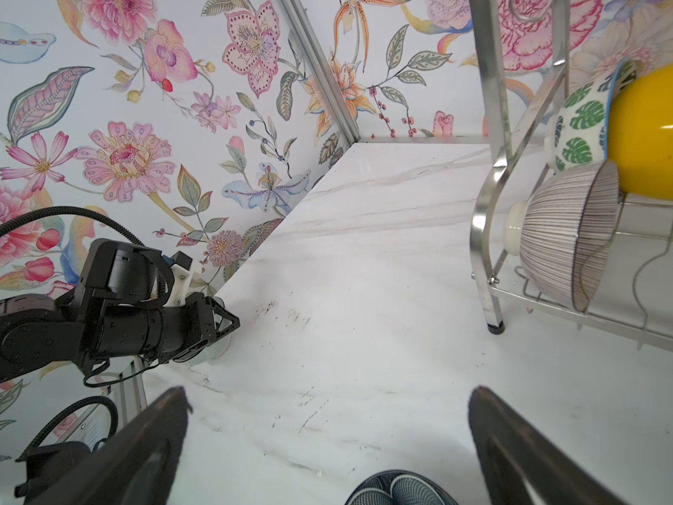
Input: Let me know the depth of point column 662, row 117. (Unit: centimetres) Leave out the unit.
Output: 23.0
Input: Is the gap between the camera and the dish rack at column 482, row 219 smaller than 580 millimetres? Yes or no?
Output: Yes.
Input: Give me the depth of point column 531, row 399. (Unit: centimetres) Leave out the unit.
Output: 27.8
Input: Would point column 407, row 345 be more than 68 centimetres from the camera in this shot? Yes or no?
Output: No.
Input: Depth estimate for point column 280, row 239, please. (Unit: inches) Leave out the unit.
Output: 25.5
